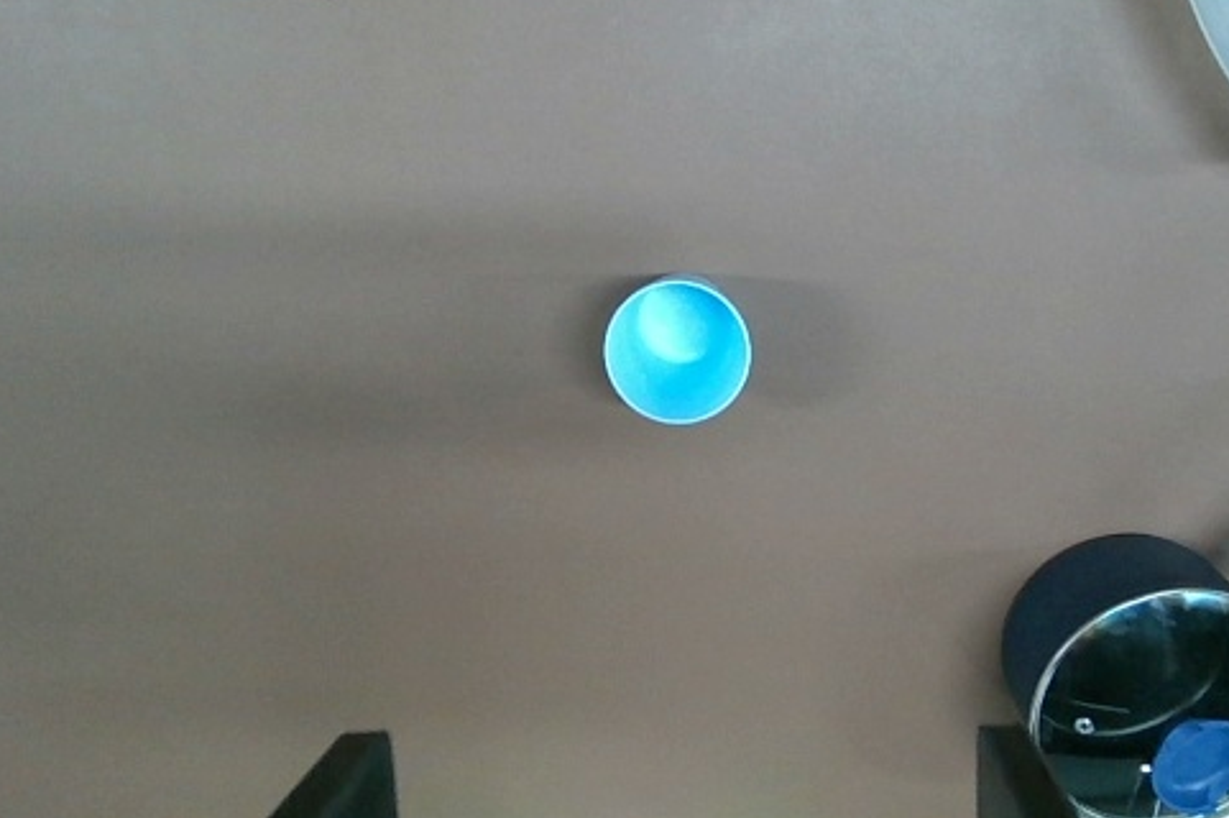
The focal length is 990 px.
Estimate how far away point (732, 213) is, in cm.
58.2
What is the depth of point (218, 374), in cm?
60.2
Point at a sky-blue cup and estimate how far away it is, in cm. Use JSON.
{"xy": [678, 351], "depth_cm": 59.1}
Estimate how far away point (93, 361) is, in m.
0.597
